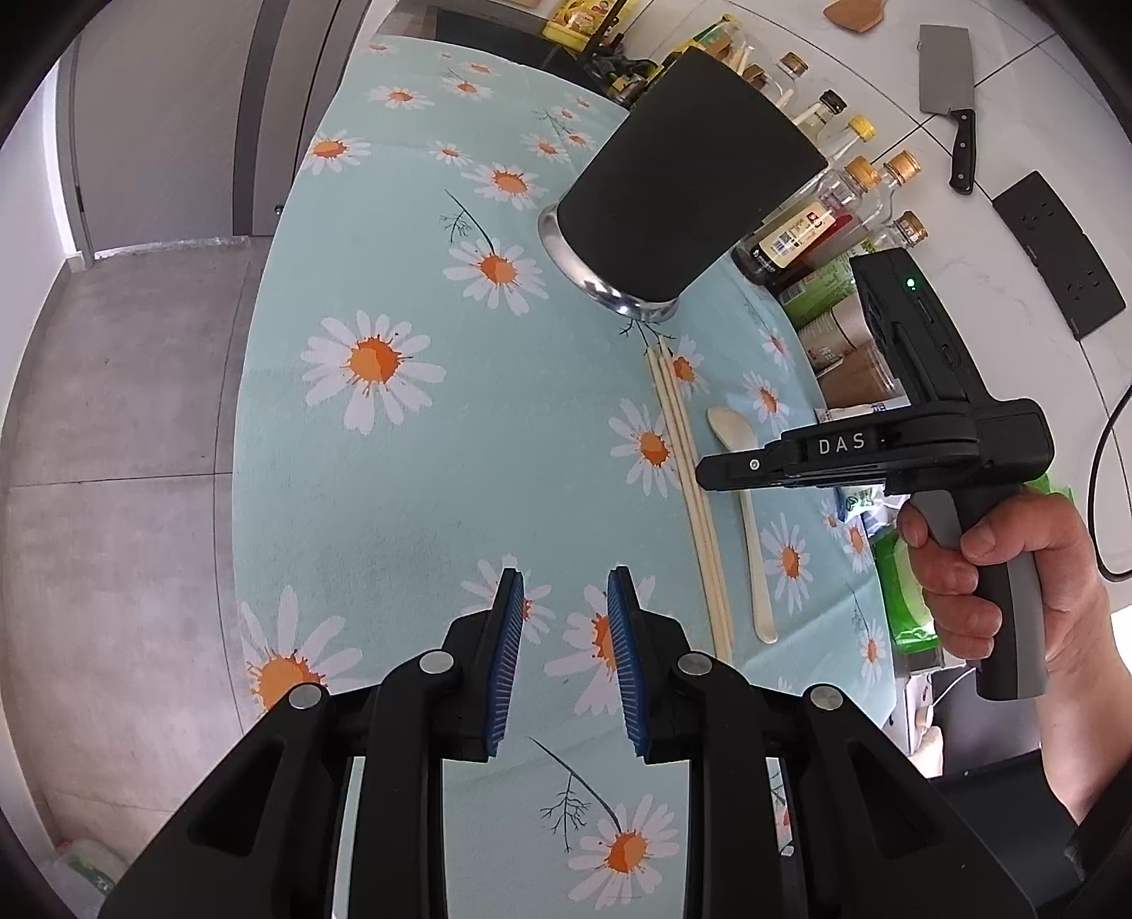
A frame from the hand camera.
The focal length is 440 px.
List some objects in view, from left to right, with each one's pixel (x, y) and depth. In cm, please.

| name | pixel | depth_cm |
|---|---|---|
| black cylindrical container | [698, 164] | 17.8 |
| glass sauce bottle | [839, 193] | 31.1 |

